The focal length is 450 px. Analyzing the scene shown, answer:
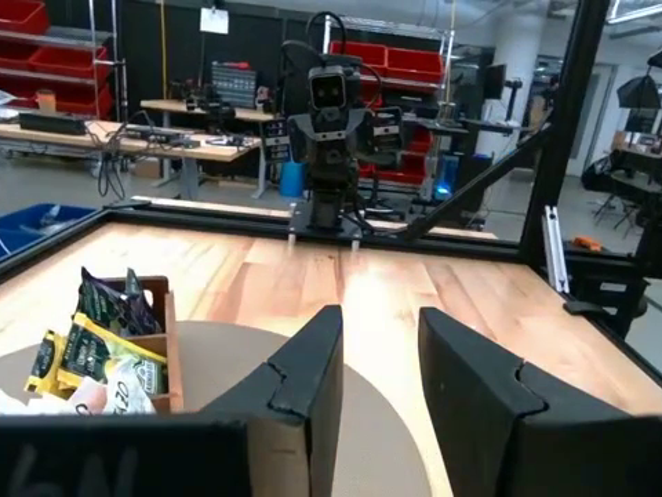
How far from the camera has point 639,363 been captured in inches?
19.20

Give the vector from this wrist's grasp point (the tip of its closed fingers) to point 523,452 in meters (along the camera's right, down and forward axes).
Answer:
(0.011, 0.005, -0.054)

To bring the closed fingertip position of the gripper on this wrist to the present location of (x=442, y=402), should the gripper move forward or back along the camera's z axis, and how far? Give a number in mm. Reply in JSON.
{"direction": "back", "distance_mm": 24}

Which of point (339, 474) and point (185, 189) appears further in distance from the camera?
point (185, 189)

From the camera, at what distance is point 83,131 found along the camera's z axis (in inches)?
81.09

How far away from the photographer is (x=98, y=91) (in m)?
4.093

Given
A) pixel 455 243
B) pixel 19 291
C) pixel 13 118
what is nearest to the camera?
pixel 19 291

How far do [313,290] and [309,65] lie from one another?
0.303 meters

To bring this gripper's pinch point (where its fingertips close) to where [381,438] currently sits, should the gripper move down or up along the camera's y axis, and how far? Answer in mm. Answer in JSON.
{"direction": "down", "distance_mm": 126}

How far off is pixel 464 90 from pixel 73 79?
3.552 meters

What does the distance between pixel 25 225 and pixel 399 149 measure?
2767 mm

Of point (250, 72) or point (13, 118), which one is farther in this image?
point (250, 72)

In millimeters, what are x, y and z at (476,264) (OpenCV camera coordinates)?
(244, 27, 742)

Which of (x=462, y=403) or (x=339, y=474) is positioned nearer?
(x=462, y=403)

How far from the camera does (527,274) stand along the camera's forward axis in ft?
2.372

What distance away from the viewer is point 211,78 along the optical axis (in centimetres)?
435.7

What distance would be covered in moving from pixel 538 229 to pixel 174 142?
5.884 ft

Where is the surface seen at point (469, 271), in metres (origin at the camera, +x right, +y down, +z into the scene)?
(0.222, 0.036, 0.710)

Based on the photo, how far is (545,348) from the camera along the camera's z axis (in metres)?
0.497

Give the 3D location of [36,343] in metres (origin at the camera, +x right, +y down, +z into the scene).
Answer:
(-0.271, 0.087, 0.414)

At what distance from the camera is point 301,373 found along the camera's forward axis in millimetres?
71

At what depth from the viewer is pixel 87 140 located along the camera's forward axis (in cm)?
198.9

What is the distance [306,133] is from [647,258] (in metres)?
0.664

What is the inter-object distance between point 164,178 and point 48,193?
0.946m

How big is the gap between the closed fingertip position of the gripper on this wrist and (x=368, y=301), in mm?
463

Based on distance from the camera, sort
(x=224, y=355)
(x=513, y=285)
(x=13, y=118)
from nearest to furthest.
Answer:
1. (x=224, y=355)
2. (x=513, y=285)
3. (x=13, y=118)

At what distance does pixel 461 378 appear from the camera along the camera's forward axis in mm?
75
